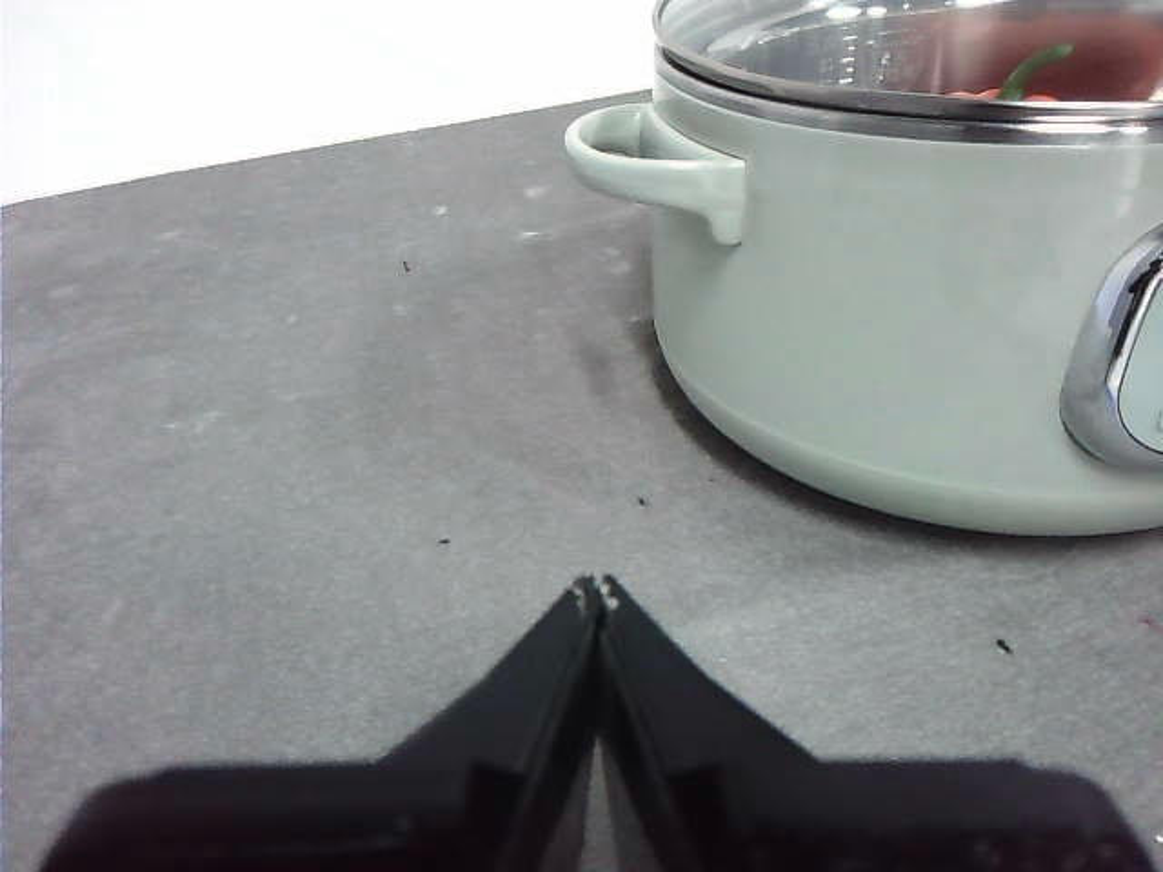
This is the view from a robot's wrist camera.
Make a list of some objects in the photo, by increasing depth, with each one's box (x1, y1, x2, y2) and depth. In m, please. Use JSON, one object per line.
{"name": "pale green slow cooker", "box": [565, 0, 1163, 534], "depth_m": 0.208}
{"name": "green chili pepper", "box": [998, 44, 1074, 102], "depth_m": 0.337}

